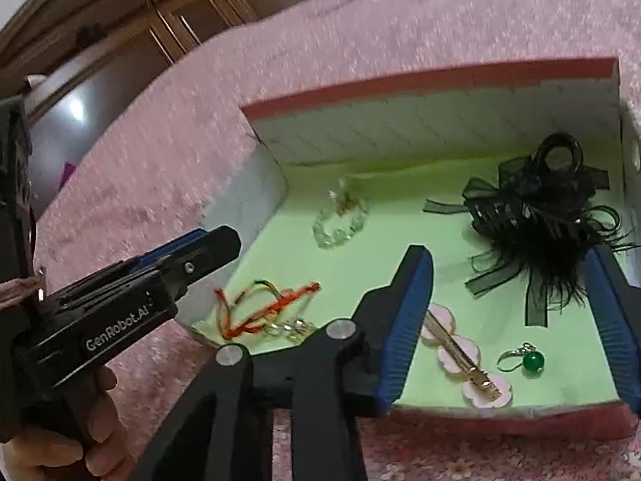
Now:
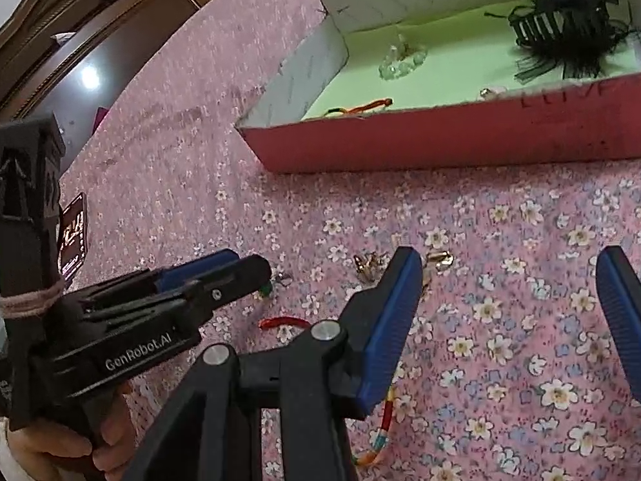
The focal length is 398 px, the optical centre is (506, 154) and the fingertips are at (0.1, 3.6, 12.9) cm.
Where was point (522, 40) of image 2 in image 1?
[480, 227]
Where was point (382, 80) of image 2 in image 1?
[316, 246]
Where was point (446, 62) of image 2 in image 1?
[389, 233]
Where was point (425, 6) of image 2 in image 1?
[368, 149]
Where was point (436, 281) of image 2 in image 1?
out of view
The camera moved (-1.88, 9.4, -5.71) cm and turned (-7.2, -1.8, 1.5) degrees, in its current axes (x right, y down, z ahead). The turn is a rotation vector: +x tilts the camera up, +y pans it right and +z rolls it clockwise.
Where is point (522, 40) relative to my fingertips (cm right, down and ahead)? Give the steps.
Match in image 1: (480, 227)
Lens distortion: small
Without the rotation = (480, 227) rotated by (7.2, 1.8, -1.5) degrees = (494, 177)
Disparity in y = 177 - 40 = 137 px
Pixels from centre = 177 - 154 = 23 px
Depth = (focal length * move down - pixels from centre * move ahead) / disparity = (398 * 9.4 - 23 * (-5.71)) / 137 = (3741.2 - (-131.33)) / 137 = 3872.53 / 137 = 28.3 cm
Right of the camera ≈ 1.2 cm
Down from the camera ≈ -8.3 cm
Offset = (right, down, depth) - fingertips = (1.2, -8.3, 28.3) - (0.1, 3.6, 12.9) = (1.1, -11.9, 15.4) cm
If I closed now, would that point be between the fingertips? no
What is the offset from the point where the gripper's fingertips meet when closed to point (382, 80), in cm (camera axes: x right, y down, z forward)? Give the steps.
Match in image 1: (316, 246)
Lens distortion: too large to triangulate
Estimated depth ≈ 30.9 cm
Right of the camera ≈ -10.1 cm
Down from the camera ≈ -6.0 cm
Offset = (right, down, depth) - fingertips = (-10.1, -6.0, 30.9) - (0.1, 3.6, 12.9) = (-10.2, -9.6, 18.0) cm
If I closed now, would that point be between the fingertips? no
